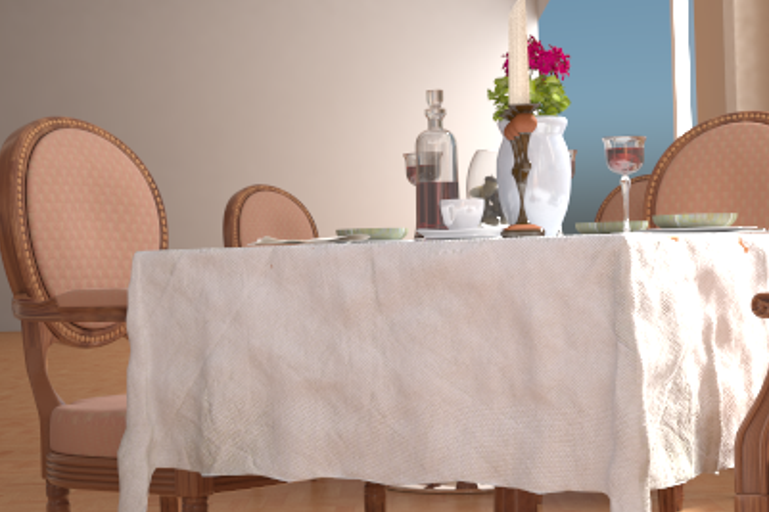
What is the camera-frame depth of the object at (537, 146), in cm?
247.6
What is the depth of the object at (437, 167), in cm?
250.0
